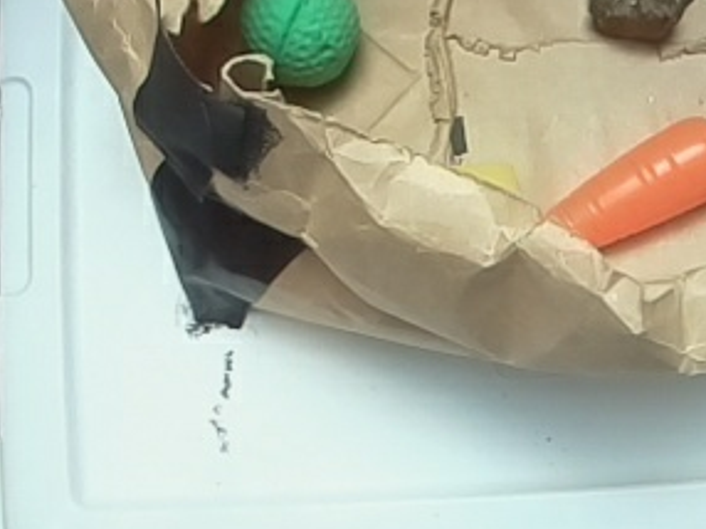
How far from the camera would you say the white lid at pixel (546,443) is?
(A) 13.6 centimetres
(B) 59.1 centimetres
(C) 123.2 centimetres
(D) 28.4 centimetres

(D)

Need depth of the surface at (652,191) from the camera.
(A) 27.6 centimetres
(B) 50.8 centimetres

(A)

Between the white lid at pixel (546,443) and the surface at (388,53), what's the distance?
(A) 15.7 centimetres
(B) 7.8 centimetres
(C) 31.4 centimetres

(A)

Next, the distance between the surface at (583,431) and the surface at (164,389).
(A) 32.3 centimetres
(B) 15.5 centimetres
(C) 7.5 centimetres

(B)

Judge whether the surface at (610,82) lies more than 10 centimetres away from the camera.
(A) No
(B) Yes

(B)

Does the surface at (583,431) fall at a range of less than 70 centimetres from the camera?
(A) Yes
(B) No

(A)

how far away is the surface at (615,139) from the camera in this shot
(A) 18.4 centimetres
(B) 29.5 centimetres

(B)

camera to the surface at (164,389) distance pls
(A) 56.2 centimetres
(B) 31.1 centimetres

(B)

